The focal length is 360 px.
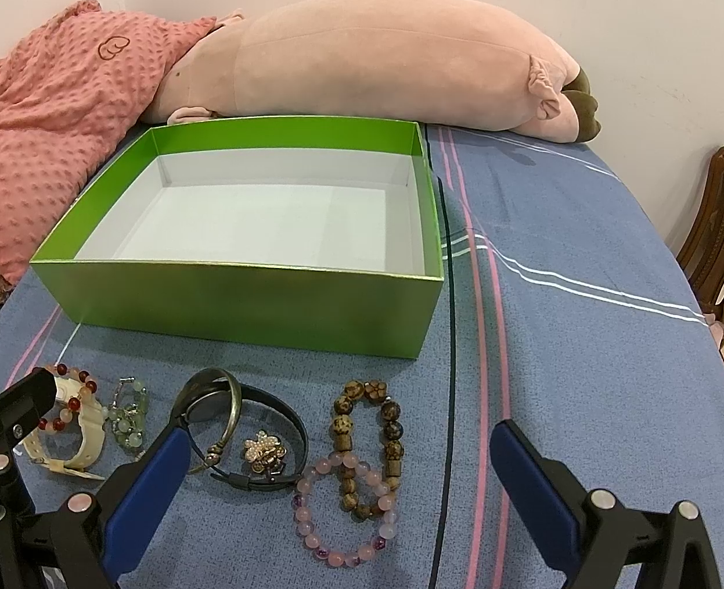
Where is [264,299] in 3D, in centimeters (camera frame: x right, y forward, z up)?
(-5.2, 18.8, -0.2)

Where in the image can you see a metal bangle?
[212, 418]

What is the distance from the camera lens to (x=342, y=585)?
0.133 m

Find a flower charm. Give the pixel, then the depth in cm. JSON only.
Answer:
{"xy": [265, 450], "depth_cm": 16.8}

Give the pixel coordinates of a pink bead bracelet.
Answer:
[343,511]

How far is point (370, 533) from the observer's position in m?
0.152

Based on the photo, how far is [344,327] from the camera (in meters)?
0.203

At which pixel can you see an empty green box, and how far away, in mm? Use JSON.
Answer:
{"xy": [256, 308], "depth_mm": 194}

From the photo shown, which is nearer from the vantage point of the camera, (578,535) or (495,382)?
(578,535)

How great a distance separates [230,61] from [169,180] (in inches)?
8.61

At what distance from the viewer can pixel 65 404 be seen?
5.89 inches

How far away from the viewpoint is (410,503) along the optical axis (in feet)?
0.539

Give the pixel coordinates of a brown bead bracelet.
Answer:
(369, 445)

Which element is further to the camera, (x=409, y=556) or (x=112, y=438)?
(x=112, y=438)

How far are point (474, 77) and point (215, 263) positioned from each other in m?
0.414

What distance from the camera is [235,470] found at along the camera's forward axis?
169 mm

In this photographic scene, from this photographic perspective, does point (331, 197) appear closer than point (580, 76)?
Yes

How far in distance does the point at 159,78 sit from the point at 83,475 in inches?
21.28

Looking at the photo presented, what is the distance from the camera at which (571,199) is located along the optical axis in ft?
1.274

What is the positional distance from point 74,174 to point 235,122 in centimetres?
23.6

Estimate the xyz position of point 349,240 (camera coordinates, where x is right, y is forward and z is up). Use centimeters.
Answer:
(-1.0, 29.6, 4.5)

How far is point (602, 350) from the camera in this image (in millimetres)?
238
